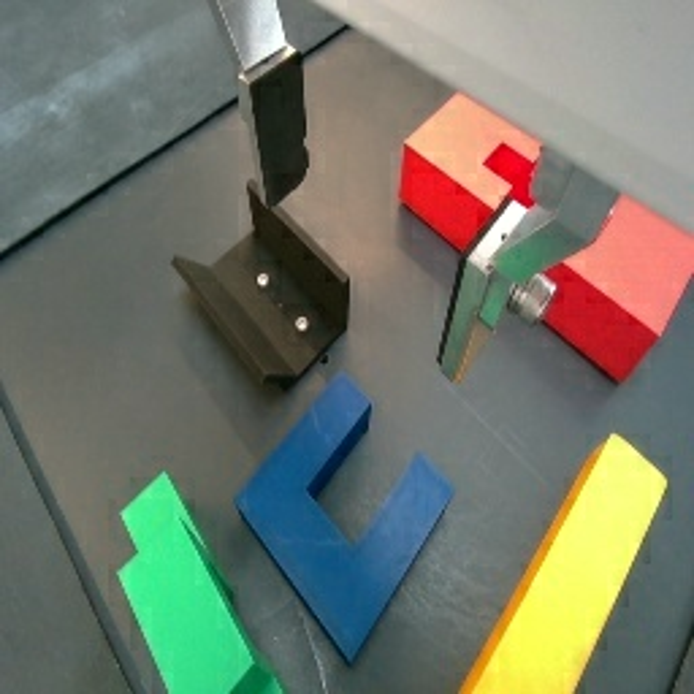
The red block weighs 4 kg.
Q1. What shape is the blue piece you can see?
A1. A squared U shape

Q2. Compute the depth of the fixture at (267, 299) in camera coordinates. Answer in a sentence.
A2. The range from the camera to the fixture at (267, 299) is 0.361 m.

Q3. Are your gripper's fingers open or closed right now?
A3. Open

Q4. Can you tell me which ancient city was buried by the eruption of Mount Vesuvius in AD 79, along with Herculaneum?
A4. Pompeii

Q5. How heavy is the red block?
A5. 4 kg

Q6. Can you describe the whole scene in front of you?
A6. I'm looking down at a dark grey surface with red, blue, green and yellow blocks spread around it. A black bracket with two screws sits among them, and my gripper's fingers reach in from the top.

